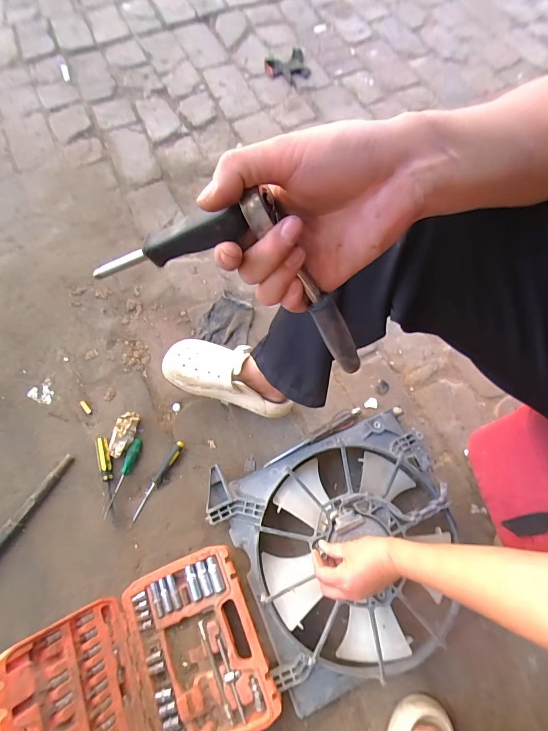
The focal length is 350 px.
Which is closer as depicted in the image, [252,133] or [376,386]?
[376,386]

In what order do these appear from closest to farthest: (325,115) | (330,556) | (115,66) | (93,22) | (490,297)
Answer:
(490,297) → (330,556) → (325,115) → (115,66) → (93,22)

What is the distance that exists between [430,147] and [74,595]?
774 mm

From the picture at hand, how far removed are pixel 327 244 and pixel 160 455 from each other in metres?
0.59

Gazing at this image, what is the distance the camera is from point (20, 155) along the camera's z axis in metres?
1.02

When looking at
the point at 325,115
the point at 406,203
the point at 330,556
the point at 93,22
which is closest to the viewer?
the point at 406,203

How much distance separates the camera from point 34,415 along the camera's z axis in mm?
707

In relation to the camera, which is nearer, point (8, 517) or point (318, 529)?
point (318, 529)

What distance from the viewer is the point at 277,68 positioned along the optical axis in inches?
44.49

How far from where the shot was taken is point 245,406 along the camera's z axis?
66.3 centimetres

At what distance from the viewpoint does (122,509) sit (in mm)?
644

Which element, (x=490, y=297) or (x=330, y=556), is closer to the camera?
(x=490, y=297)

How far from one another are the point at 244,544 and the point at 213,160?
3.286 ft

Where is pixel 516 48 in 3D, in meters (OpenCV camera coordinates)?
(0.770, -1.007, 1.106)

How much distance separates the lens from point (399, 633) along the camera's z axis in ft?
1.77

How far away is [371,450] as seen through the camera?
0.62 metres

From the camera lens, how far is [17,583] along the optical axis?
0.60 m

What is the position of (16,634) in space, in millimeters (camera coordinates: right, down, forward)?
(-422, 439, 569)

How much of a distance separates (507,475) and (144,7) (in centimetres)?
202.7

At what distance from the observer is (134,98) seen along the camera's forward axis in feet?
3.81

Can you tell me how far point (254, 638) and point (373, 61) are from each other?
1.57 meters

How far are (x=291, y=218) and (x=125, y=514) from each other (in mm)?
637

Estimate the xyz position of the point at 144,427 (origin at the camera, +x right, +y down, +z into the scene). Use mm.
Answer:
(-260, 124, 700)
